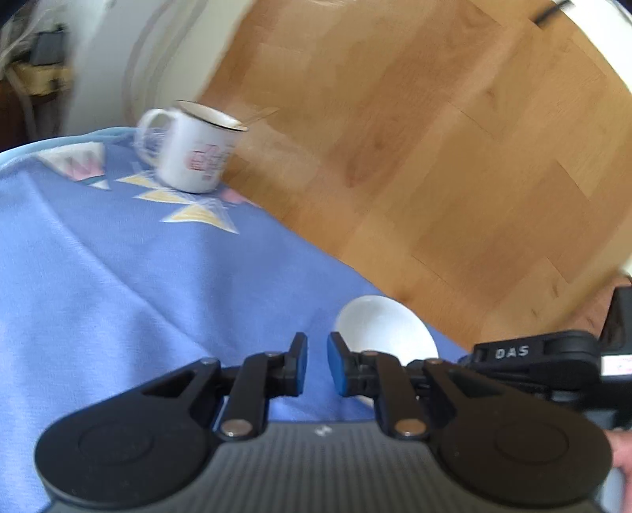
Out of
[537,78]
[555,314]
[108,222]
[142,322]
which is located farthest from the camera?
[555,314]

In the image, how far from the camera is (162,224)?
0.203 metres

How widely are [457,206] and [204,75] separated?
419 millimetres

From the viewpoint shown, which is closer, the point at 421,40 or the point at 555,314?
the point at 421,40

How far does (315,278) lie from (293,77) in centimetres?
27.6

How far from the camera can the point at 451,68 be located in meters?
0.289

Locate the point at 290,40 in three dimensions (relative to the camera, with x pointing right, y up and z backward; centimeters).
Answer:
(-4.7, 31.7, -30.9)

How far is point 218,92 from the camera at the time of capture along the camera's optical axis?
355 millimetres

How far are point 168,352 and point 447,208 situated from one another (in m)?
0.368

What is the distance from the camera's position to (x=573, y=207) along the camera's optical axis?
1.047 ft

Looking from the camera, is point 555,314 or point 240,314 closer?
point 240,314

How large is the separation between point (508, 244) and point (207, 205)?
400mm

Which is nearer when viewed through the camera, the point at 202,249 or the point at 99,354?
the point at 99,354

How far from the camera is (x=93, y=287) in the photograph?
12.7 cm

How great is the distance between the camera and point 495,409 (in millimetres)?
58

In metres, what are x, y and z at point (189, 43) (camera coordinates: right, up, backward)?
(-0.213, 0.359, -0.320)

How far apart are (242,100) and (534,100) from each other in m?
0.414

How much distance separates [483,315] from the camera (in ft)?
1.378

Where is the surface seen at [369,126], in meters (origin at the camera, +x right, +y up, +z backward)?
(0.059, 0.190, -0.349)

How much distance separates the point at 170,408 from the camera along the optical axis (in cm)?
6.0

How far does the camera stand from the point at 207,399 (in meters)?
0.074

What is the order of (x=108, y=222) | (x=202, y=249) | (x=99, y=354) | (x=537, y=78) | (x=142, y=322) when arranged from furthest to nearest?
(x=537, y=78), (x=202, y=249), (x=108, y=222), (x=142, y=322), (x=99, y=354)

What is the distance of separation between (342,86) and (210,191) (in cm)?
21.6
